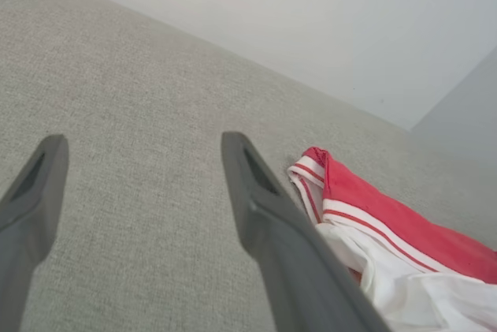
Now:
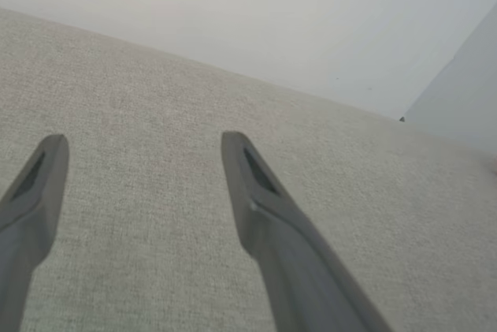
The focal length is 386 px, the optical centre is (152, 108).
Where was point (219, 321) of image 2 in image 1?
hidden
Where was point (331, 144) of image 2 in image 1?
[342, 130]
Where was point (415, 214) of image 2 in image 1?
[400, 187]
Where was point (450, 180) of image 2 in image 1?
[435, 173]
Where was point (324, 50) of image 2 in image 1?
[345, 61]
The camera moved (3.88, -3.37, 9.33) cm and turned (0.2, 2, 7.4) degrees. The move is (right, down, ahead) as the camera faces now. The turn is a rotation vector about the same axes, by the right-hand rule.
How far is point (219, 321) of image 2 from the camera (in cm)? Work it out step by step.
In image 1: hidden, so can't triangulate
Depth by eye ≈ 18.3 cm
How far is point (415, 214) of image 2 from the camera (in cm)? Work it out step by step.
In image 1: (400, 187)
Lens distortion: too large to triangulate
Depth by eye ≈ 29.2 cm
